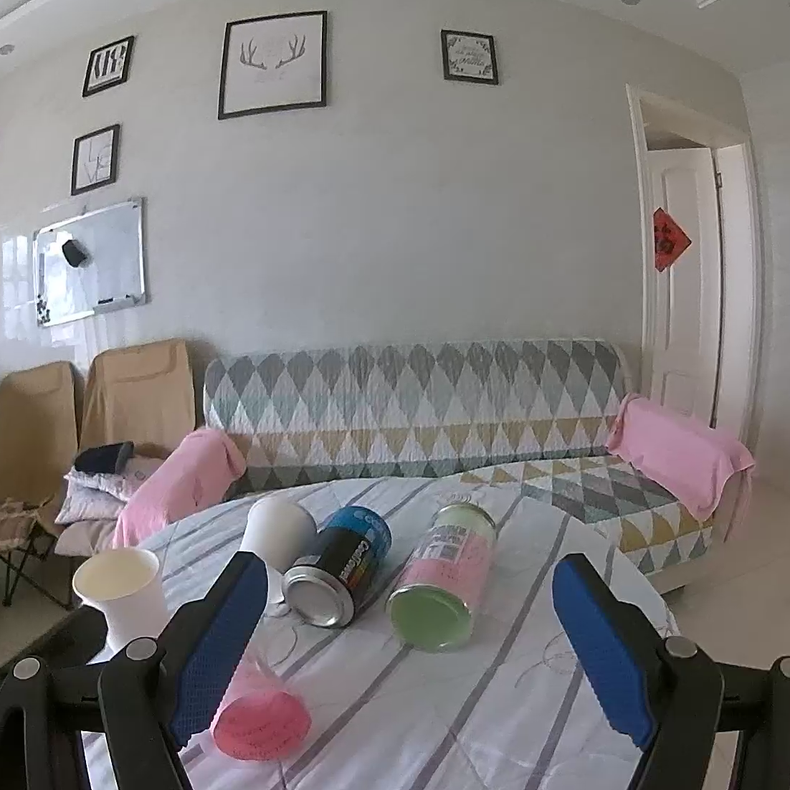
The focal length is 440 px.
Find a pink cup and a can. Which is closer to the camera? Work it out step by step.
Pink cup: at (262, 722), depth ~ 20.7 cm
Can: at (330, 582), depth ~ 31.7 cm
Compare the depths: 20.7 < 31.7
Closer: pink cup
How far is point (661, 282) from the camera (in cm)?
226.3
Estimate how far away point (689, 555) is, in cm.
109.6
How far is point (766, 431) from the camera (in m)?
1.928
